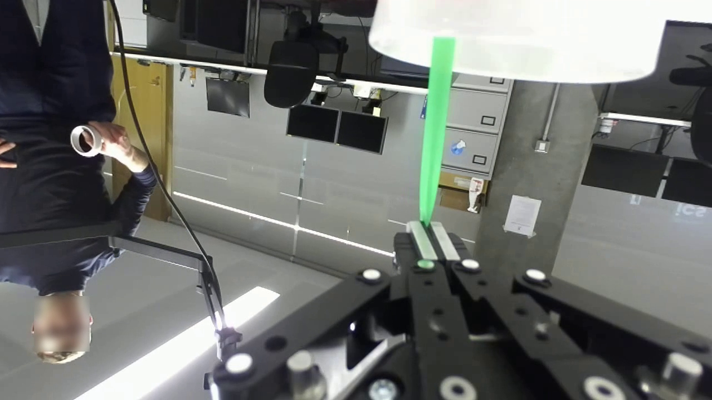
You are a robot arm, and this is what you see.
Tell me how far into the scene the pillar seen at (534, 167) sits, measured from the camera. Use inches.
115.7 in
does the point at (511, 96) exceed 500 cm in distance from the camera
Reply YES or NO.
NO
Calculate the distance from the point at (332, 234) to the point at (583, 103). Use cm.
250.8 cm
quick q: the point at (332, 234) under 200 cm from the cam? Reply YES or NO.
NO
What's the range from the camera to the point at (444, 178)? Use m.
3.102 m
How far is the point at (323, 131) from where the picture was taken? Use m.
3.693 m
